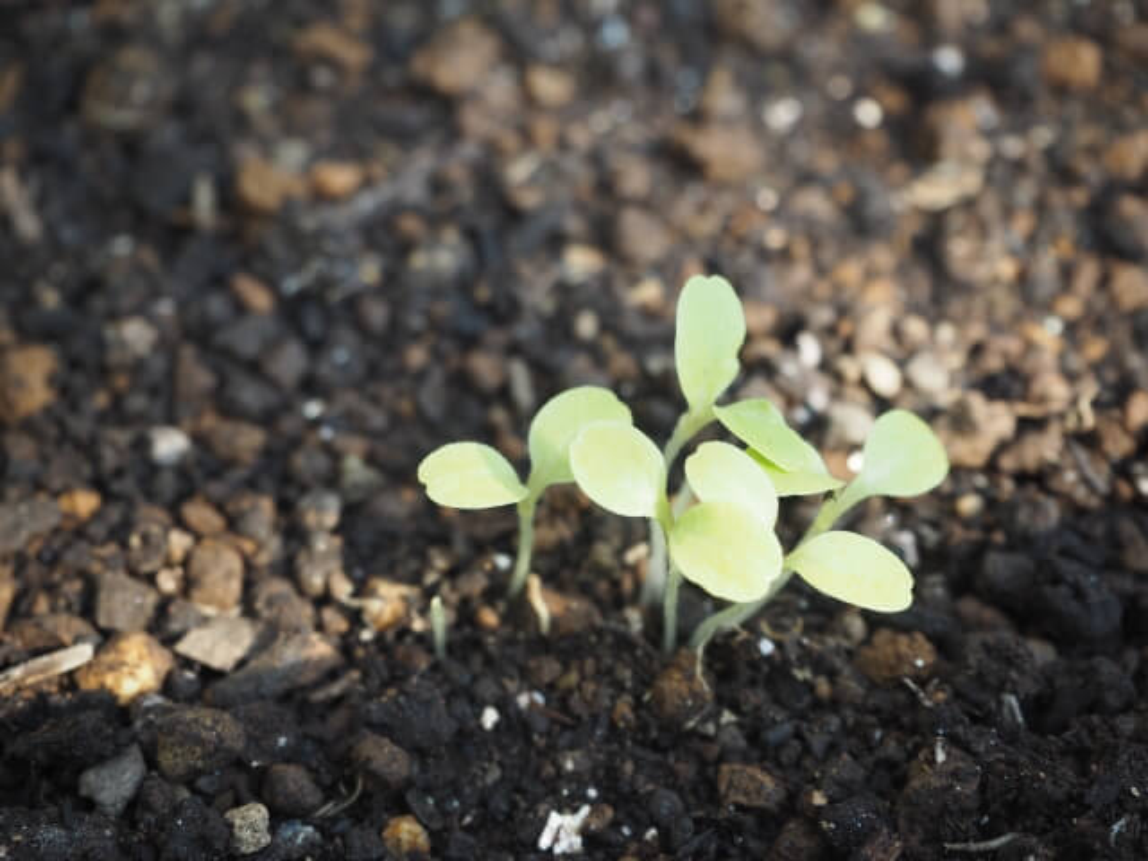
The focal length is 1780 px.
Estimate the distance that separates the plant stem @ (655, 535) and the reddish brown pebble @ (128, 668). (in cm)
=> approximately 4.0 cm
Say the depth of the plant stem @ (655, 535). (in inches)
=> approximately 5.1 in
